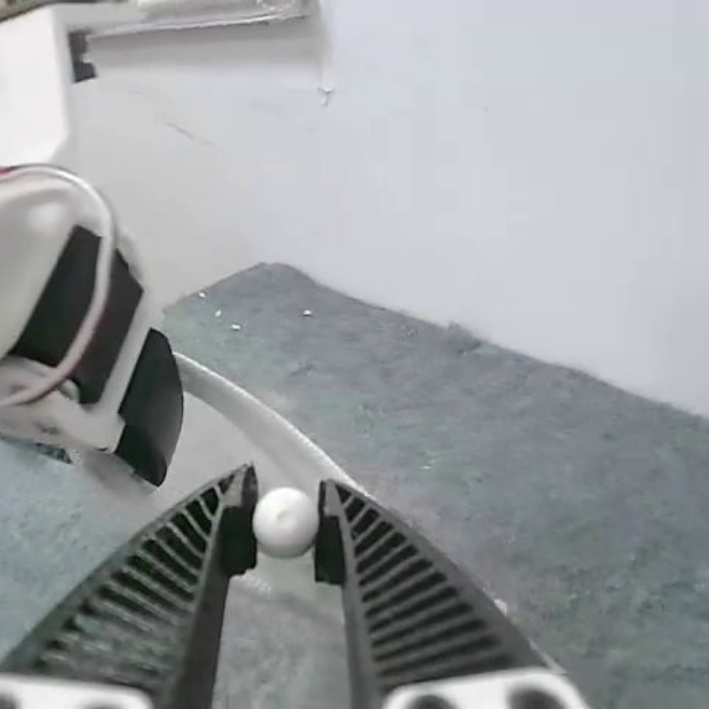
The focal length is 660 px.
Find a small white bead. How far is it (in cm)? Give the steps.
Position in the image: (285, 520)
Edges: (253, 522), (318, 522)
Size in pixels = 318 - 253 = 65 px
Actual size: about 1.2 cm
Distance from the camera = focal length * actual size / size in pixels = 660 * 1.2 / 65 = 12.2 cm
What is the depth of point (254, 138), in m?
0.65
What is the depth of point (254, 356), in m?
0.54
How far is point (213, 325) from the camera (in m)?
0.59
